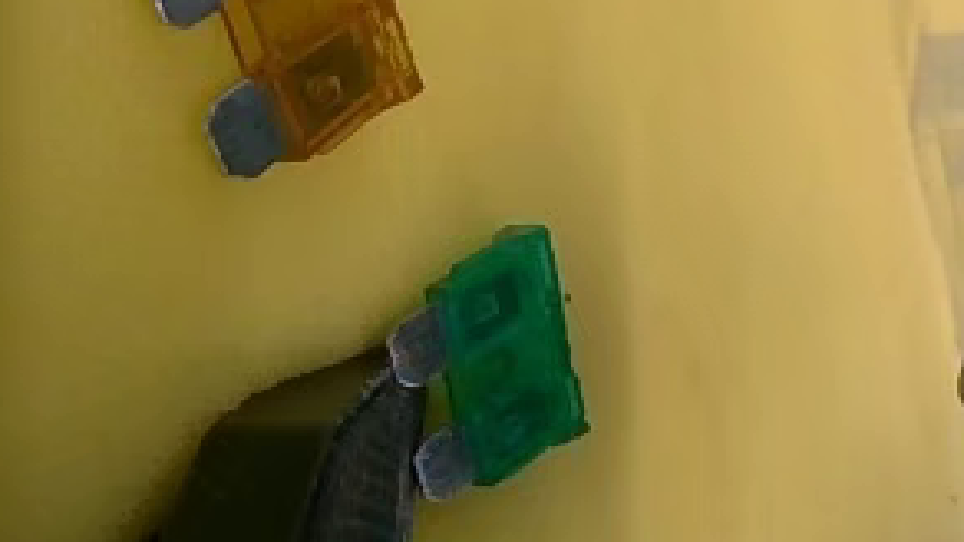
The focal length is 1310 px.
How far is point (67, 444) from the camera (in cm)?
7.1
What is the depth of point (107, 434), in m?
0.073
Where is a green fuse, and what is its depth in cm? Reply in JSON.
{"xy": [486, 328], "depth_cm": 10.1}
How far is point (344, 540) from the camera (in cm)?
7.3
